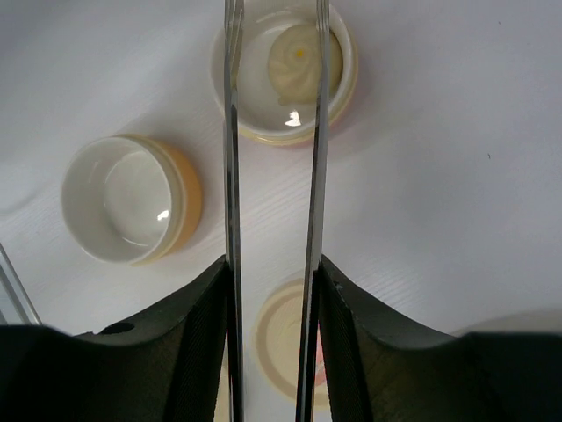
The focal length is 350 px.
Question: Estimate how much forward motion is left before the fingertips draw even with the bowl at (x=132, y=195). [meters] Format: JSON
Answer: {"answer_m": 0.148}

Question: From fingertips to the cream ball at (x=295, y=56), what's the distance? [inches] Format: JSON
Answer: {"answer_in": 6.7}

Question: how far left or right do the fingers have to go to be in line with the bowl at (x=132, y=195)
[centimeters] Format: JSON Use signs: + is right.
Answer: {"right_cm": -14.1}

